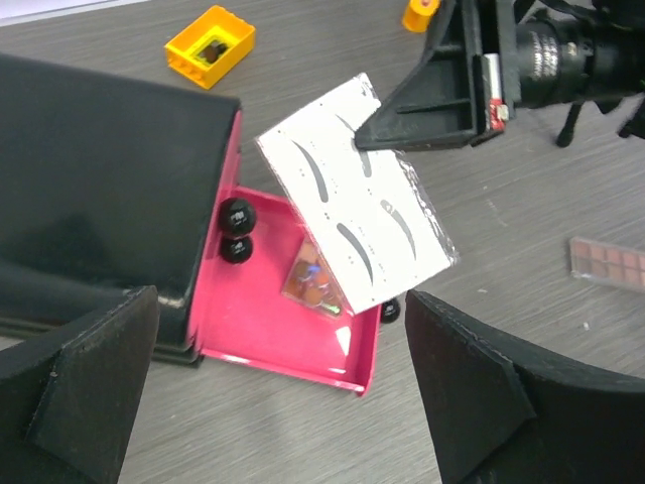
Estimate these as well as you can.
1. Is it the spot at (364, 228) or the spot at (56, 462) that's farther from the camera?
It's the spot at (364, 228).
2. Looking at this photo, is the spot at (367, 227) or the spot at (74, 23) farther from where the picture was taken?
The farther one is the spot at (74, 23).
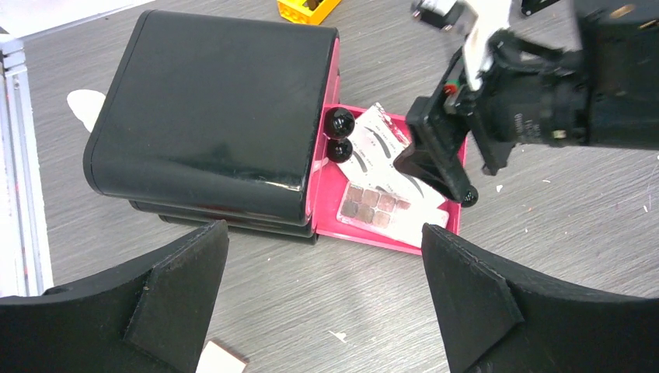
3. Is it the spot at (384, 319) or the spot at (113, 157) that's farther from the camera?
It's the spot at (384, 319).
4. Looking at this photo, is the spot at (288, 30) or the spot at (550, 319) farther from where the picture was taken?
The farther one is the spot at (288, 30).
